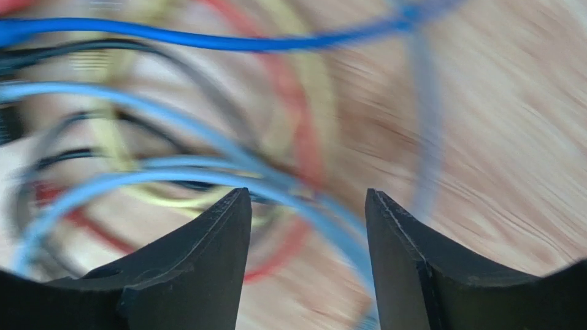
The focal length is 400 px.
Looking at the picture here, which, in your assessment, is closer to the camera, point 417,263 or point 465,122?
point 417,263

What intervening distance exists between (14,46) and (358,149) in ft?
0.628

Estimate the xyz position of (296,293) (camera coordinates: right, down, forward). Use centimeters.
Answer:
(0.2, 8.4, 26.2)

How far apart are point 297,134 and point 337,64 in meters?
0.045

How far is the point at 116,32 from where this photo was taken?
20.5 cm

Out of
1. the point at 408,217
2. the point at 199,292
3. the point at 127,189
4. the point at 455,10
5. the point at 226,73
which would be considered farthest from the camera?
the point at 127,189

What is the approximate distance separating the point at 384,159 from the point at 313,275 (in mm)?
89

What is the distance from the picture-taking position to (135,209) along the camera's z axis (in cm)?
25.7

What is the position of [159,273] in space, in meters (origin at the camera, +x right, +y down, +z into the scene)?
(-0.024, 0.020, 0.074)

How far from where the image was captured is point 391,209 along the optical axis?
0.383ft

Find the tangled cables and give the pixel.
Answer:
(199, 39)

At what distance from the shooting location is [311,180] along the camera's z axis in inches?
9.19

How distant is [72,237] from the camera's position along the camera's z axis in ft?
0.885

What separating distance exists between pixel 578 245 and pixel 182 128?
0.242 metres

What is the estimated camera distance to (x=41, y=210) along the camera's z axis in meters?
0.252

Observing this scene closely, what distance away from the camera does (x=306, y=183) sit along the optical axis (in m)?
0.234

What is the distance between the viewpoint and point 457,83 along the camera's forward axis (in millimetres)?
203

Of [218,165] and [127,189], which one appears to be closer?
[218,165]
